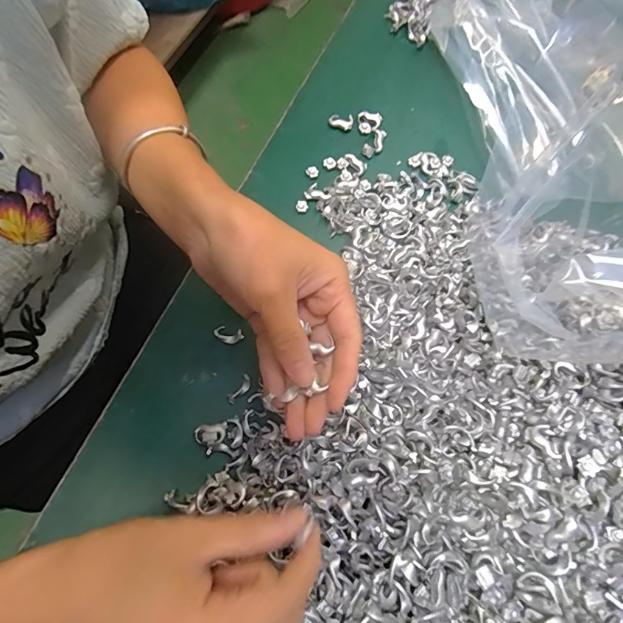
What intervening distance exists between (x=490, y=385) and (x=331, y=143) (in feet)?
0.730

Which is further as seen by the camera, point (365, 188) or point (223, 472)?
point (365, 188)

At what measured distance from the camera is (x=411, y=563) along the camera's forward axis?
227 millimetres

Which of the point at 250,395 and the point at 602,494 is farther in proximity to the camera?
the point at 250,395

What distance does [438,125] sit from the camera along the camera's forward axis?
0.372 meters

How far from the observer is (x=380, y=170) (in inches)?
13.86

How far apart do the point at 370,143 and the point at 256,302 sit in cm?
20.3

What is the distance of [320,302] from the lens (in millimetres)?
243

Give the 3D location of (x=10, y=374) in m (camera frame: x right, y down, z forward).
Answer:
(-0.184, 0.038, 0.266)

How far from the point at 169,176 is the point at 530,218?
0.259 m

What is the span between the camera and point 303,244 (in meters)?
0.235

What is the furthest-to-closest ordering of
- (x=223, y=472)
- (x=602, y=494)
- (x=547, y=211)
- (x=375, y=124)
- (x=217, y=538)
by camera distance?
1. (x=375, y=124)
2. (x=547, y=211)
3. (x=223, y=472)
4. (x=602, y=494)
5. (x=217, y=538)

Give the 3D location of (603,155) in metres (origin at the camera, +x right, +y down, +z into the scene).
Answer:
(0.237, -0.128, 0.361)

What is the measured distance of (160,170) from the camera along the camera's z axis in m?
0.254

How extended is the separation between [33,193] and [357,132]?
248 mm

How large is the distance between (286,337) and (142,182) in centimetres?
14.2

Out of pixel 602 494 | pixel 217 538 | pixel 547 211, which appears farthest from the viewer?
pixel 547 211

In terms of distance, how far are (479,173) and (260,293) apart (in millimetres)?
231

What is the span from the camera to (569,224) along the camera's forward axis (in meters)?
0.323

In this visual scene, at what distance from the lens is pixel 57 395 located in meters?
0.366

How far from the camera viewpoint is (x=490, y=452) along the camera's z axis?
0.242 meters

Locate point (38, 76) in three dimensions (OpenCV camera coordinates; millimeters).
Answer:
(-147, -126, 229)

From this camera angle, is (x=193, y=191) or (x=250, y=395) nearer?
(x=193, y=191)
